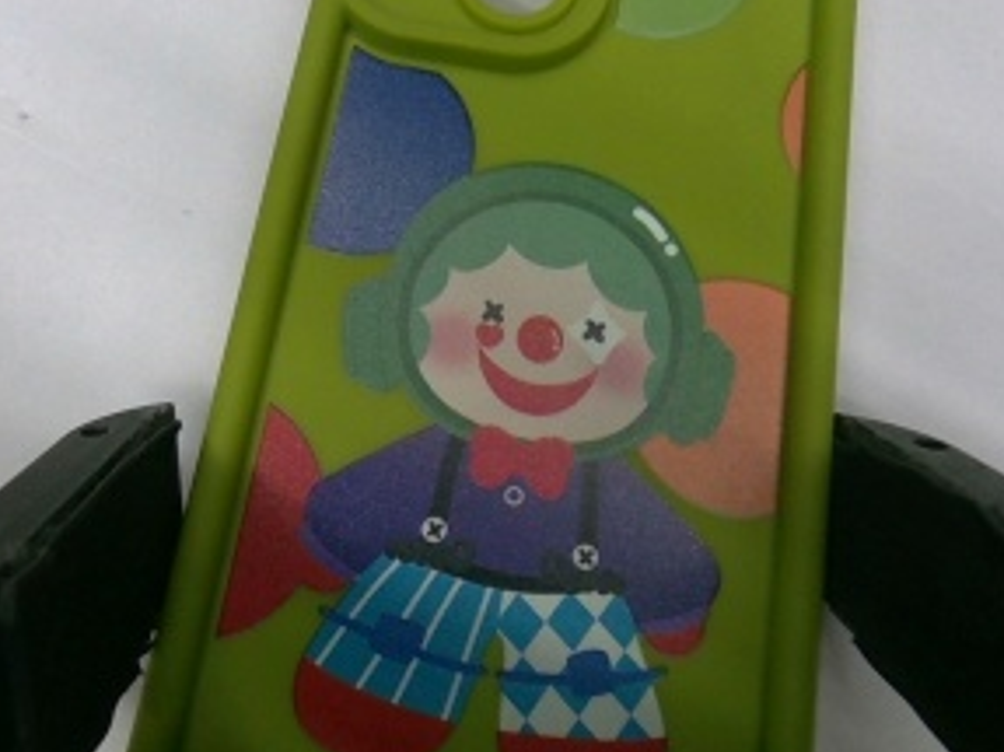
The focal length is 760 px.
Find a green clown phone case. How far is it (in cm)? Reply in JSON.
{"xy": [495, 603], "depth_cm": 8.9}
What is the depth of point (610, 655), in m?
0.087
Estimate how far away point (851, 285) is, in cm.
10.7
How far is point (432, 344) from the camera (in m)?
0.095
